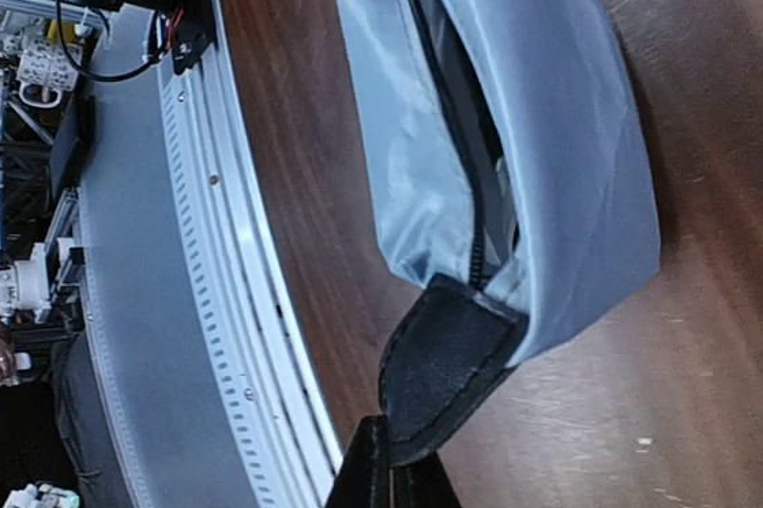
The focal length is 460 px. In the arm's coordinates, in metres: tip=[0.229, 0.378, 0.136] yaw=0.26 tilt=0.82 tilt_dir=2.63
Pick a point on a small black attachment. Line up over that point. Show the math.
Small black attachment: pixel (451, 347)
Spot straight below the gripper: (558, 335)
Error right in the picture ≈ 0.020 m, after correcting for the viewing angle (in raw pixels, the point is left of the landing spot)
Error up in the picture ≈ 0.024 m, after correcting for the viewing angle (in raw pixels, the point is below the landing spot)
Picture right, in the arm's axes = (cos(yaw), sin(yaw)) = (cos(0.26), sin(0.26)) = (0.966, 0.257)
Picture up, in the arm's axes = (-sin(yaw), cos(yaw)) = (-0.257, 0.966)
Move = error right × picture right + error up × picture up = 0.020 × (0.966, 0.257) + 0.024 × (-0.257, 0.966) = (0.013, 0.028) m
Goal = tip + move = (0.229, 0.378) + (0.013, 0.028) = (0.242, 0.406) m
Length of the move = √(0.013² + 0.028²) = 0.031 m
Lined up to begin with (within 0.02 m)? 0.031 ≥ 0.02, so no
